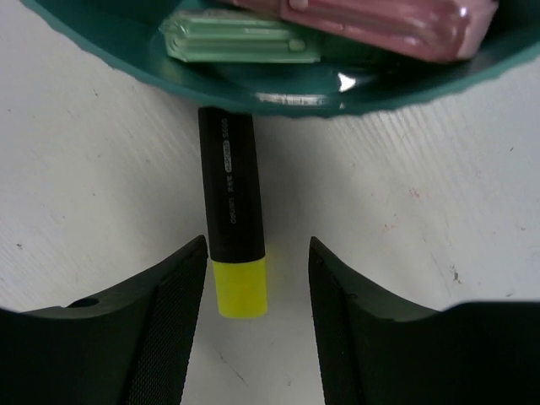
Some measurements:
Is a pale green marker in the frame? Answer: Yes.
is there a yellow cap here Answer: Yes.
